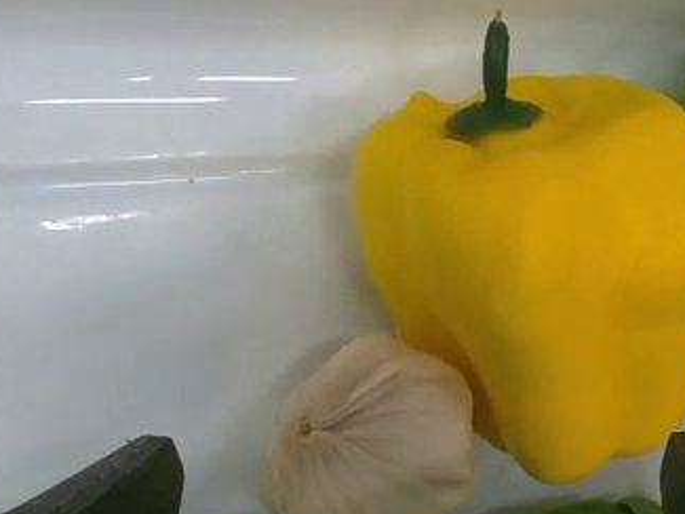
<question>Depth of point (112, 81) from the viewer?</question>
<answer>around 21.4 cm</answer>
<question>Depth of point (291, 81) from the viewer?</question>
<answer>around 22.4 cm</answer>
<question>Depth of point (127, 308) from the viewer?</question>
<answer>around 21.3 cm</answer>
